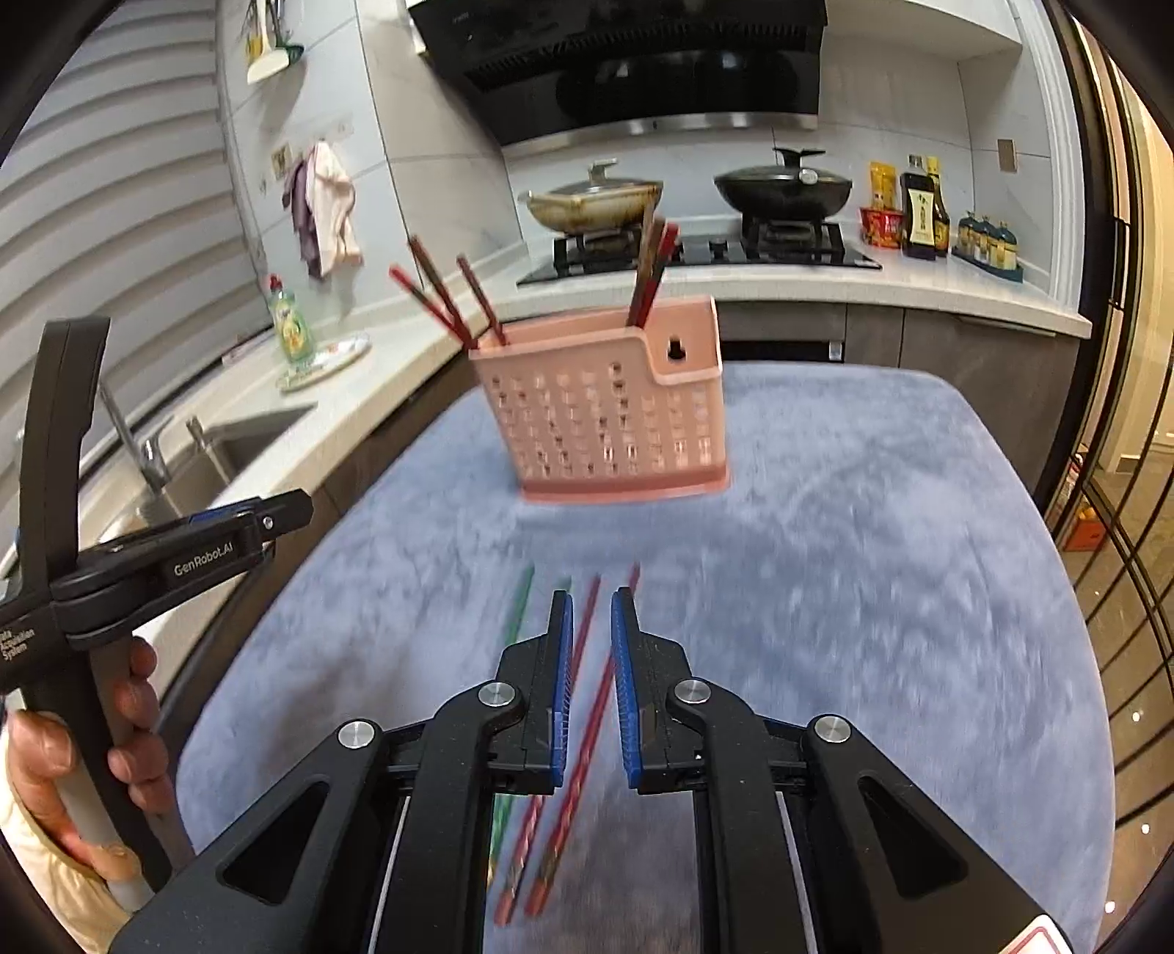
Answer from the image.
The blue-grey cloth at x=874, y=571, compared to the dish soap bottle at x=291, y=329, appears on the right side in the image.
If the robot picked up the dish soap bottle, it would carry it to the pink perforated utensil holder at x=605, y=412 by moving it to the right in the frame.
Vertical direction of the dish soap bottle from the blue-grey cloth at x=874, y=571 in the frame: up
